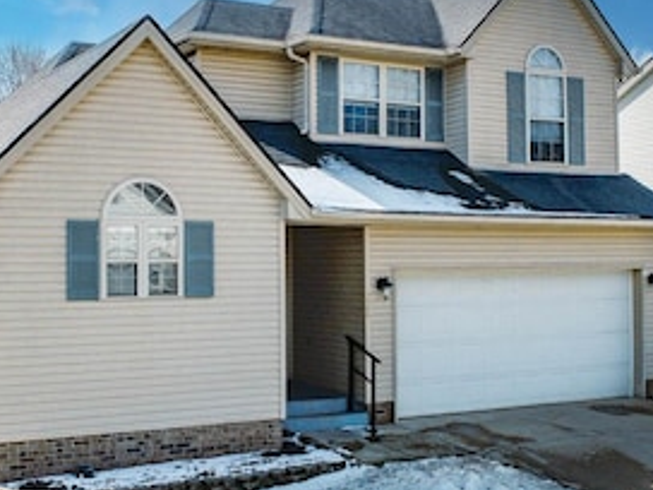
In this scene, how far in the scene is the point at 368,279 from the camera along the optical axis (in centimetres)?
1256

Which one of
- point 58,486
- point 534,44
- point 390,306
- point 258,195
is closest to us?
point 58,486

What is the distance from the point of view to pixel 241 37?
1401cm

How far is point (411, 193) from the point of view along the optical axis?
42.7 feet

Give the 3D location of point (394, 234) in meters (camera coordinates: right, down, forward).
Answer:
(1.00, -0.16, 12.73)

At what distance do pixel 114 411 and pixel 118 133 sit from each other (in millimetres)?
3121

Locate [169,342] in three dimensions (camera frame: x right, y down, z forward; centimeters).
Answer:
(-182, 112, 991)

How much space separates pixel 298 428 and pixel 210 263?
121 inches

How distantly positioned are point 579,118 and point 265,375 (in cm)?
850

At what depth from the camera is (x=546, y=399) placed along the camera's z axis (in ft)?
46.6

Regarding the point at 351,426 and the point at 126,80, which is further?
the point at 351,426

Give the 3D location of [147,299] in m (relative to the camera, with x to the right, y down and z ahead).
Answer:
(-2.05, 0.61, 9.81)

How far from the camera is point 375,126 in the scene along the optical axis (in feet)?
48.8

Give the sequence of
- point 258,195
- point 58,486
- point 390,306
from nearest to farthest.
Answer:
1. point 58,486
2. point 258,195
3. point 390,306

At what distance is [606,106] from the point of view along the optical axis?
16.1 m

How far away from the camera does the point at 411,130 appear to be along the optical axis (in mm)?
15165

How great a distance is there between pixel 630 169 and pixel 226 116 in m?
20.9

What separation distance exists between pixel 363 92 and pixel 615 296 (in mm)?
5583

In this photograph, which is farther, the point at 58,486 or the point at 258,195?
the point at 258,195

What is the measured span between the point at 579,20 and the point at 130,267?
1016 cm

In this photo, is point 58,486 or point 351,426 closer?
point 58,486

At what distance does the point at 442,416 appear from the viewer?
13042mm

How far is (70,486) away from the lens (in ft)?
28.8
